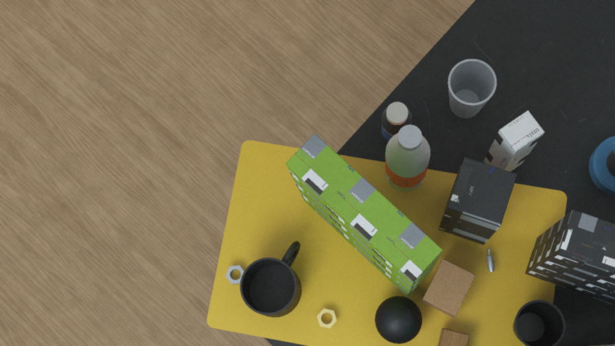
From the viewpoint of this photo, the box at [363, 215] is 1.10 m away.
The bottle at [407, 159] is at a depth of 1.22 m.
Judging by eye, point [554, 329] is 1.28 m from the camera.
A string stretched from the box at [363, 215] to the bottle at [407, 159] would measure 0.15 m.
In this image, the depth of point [226, 29] is roughly 2.44 m.
